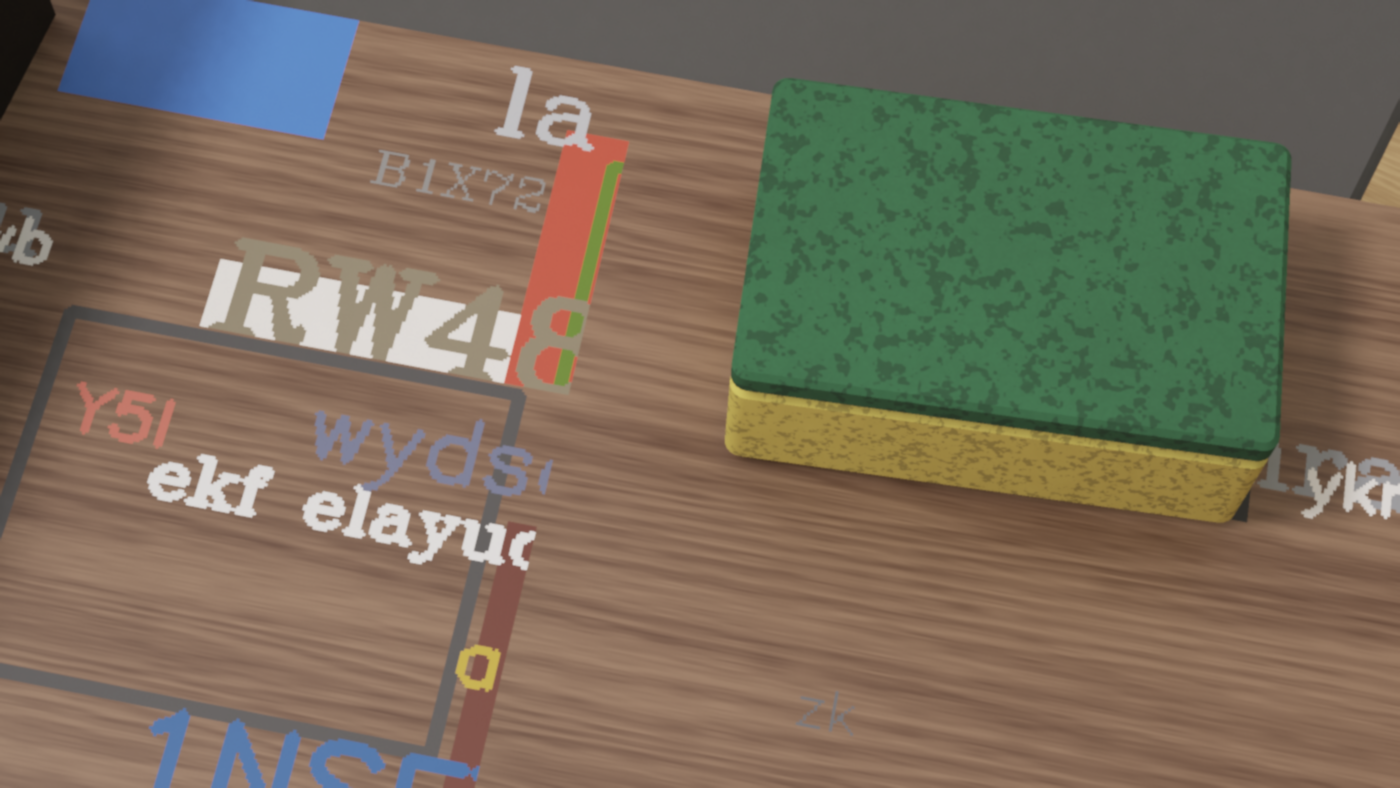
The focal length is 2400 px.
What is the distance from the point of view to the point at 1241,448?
0.368 metres

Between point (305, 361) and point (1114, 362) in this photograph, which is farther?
point (305, 361)

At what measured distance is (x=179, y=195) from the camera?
1.371ft

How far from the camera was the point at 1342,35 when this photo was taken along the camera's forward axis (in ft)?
1.439

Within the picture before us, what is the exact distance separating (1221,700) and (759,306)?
98 mm

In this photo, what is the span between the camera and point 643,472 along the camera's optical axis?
1.307 ft

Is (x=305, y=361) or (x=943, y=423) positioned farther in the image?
(x=305, y=361)

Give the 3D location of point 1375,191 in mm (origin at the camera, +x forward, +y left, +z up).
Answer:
(1358, -382, 114)

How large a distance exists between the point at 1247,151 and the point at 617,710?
0.136m

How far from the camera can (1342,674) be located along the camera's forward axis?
387 mm

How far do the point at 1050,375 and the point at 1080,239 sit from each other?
0.081ft

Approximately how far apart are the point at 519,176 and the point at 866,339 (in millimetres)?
81

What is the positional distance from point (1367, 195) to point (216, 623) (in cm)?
108.3

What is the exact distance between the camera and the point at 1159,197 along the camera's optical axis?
385 millimetres

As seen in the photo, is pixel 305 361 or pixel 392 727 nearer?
pixel 392 727

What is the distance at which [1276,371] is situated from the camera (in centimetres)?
37.3

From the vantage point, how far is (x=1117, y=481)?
38.6 cm

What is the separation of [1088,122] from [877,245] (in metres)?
0.042

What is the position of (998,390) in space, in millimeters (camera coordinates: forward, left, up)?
(370, -46, 1)

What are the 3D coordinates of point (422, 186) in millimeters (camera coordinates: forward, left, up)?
(420, 49, 36)

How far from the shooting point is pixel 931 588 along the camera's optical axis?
391 millimetres
